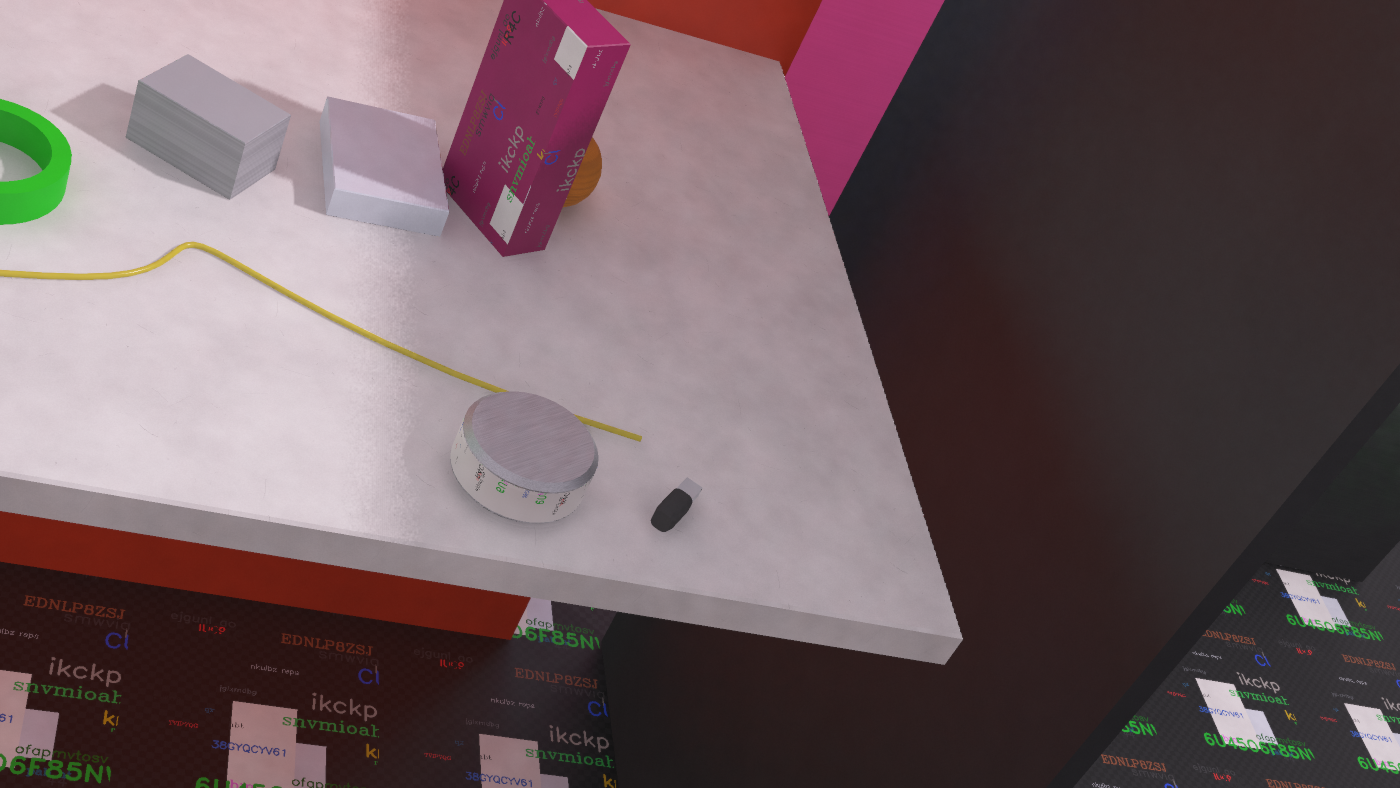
Q: distance between the box at column 531, row 118 and pixel column 768, row 185, in centimetres? Round it. Return JSON.
Answer:
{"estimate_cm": 32}
Depth to the plug at column 675, row 505, please. I need it in centimetres. Round it. Return JSON.
Answer:
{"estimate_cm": 108}
How far apart are the plug at column 675, row 505 and the can at column 524, row 457 in real space, point to point, in centimetres? Round it. Return JSON.
Answer:
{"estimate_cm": 11}
